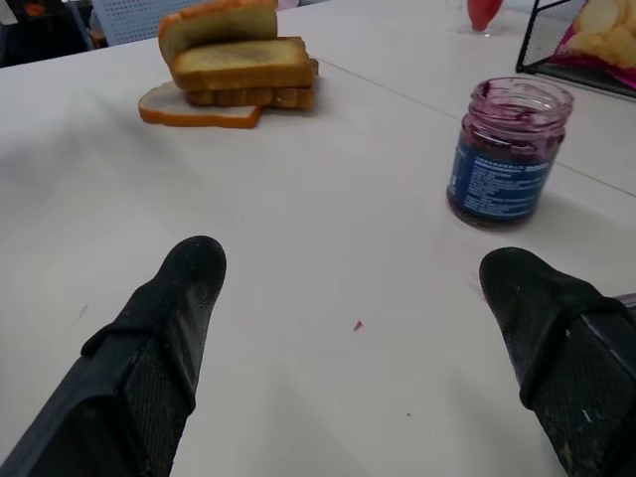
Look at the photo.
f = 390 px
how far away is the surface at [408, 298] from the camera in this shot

It's roughly 214 mm from the lens.

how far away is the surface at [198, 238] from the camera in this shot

It's roughly 96 mm from the lens.

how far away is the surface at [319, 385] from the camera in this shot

It's roughly 179 mm from the lens.

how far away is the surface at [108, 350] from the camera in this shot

It's roughly 62 mm from the lens.

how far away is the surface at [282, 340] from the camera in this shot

It's roughly 196 mm from the lens.

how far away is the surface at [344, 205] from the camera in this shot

It's roughly 280 mm from the lens.

